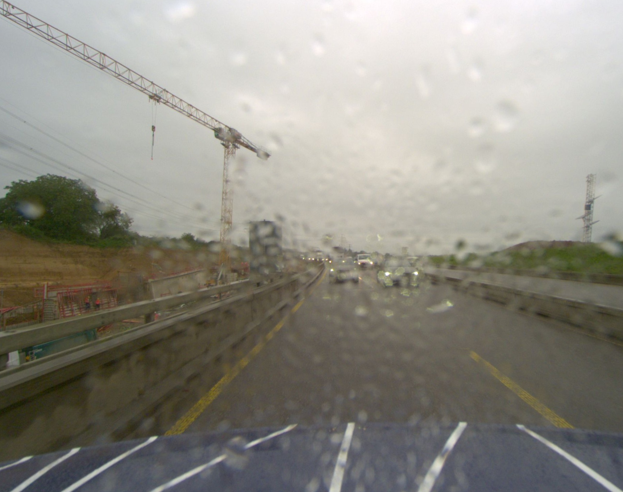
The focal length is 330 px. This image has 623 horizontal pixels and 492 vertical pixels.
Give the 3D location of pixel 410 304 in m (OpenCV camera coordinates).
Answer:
(3.40, 1.96, 10.66)

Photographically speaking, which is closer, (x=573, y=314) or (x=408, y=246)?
(x=573, y=314)

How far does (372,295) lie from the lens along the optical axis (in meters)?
13.4

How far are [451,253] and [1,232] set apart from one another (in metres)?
84.5

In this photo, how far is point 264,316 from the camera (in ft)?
26.9

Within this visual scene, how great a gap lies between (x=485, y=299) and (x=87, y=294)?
53.6 metres

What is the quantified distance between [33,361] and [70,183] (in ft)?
296

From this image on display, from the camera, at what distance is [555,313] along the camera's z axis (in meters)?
6.60

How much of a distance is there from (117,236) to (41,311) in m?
38.9

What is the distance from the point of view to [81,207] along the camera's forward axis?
79.1 m

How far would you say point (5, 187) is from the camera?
8379cm

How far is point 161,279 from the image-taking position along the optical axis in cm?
6823

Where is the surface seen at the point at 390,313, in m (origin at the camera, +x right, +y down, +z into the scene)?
(2.30, 1.92, 9.02)

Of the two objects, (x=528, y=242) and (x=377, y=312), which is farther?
(x=528, y=242)

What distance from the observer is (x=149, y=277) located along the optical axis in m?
65.7

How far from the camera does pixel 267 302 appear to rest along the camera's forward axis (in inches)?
337

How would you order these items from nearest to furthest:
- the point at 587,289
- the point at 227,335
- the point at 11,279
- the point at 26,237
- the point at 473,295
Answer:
1. the point at 227,335
2. the point at 473,295
3. the point at 587,289
4. the point at 11,279
5. the point at 26,237

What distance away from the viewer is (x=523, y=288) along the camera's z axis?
1381cm

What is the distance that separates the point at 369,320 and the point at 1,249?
80.4m

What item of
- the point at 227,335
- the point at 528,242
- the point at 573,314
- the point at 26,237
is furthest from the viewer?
the point at 26,237

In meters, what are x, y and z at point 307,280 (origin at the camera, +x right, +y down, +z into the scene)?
(-0.05, 1.89, 17.76)

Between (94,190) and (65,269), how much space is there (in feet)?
70.2

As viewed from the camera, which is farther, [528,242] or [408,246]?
[408,246]
